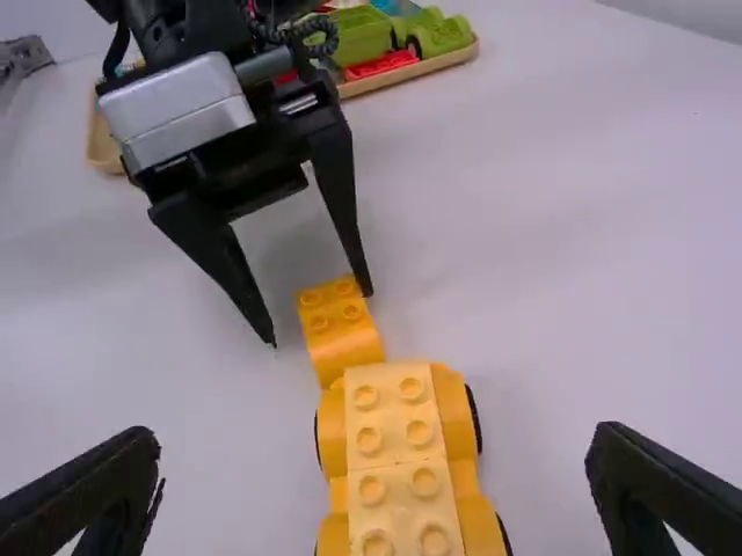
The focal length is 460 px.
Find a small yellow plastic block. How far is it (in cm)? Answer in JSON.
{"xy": [341, 333], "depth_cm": 20.6}
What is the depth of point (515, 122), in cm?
34.9
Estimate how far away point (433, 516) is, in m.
0.13
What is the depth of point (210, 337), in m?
0.24
